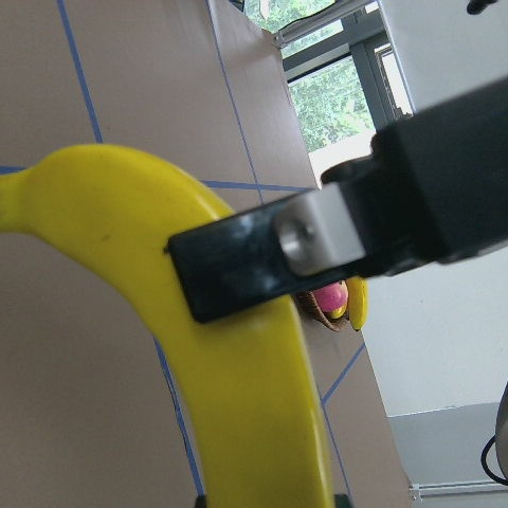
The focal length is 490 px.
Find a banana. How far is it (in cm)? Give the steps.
Position in the image: (105, 203)
Edge pixels: (34, 166), (330, 471)
Size in pixels = sqrt((330 - 34)^2 + (471 - 166)^2) = 425 px
Real size ≈ 12.9 cm
Depth = focal length * real size / size in pixels = 490 * 12.9 / 425 = 14.9 cm
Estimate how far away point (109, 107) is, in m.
0.54
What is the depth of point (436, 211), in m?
0.11
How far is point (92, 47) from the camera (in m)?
0.54
